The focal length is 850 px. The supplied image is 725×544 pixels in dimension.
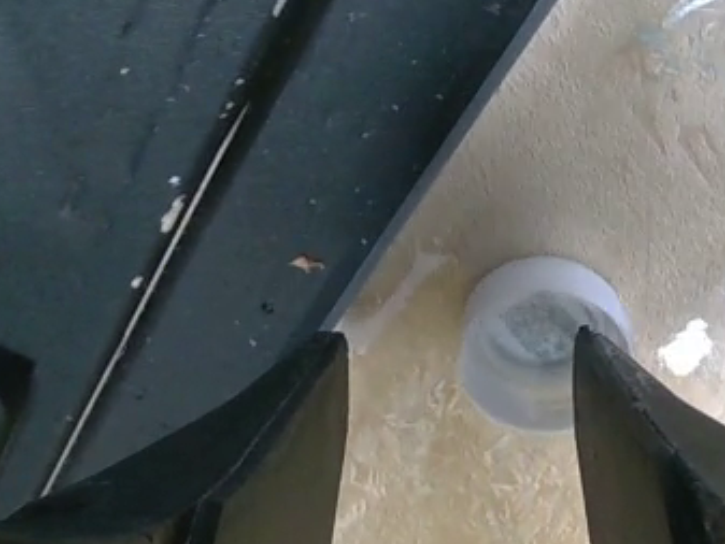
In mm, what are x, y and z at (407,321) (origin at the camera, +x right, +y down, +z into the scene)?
(9, 9, 158)

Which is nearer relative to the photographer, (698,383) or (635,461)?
(635,461)

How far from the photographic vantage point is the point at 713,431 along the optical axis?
94 mm

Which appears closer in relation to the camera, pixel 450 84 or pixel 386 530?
pixel 450 84

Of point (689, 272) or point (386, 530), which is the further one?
point (386, 530)

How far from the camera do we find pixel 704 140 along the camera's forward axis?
5.15 inches

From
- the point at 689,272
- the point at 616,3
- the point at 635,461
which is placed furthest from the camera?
the point at 689,272

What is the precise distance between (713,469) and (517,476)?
93mm

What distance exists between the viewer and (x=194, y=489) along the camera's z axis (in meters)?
0.083

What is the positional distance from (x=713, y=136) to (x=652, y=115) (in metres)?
0.011

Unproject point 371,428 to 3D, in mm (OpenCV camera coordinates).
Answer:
(2, 32, 172)

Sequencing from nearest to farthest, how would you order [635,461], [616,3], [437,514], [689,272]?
[635,461]
[616,3]
[689,272]
[437,514]

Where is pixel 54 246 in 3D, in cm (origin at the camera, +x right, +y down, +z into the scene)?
(-5.4, -0.5, 15.6)

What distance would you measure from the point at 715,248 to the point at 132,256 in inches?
4.01

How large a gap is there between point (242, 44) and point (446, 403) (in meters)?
0.078

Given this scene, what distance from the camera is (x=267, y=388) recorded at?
0.117 meters

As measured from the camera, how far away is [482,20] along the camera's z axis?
0.134 meters

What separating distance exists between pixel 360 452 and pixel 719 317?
0.076 m

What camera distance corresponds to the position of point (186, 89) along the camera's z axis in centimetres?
13.7

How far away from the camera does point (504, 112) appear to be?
0.440 ft

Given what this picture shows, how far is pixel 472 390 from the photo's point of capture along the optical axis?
0.533 ft

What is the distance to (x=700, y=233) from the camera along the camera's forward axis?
139 mm

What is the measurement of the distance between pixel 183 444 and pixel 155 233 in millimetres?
62
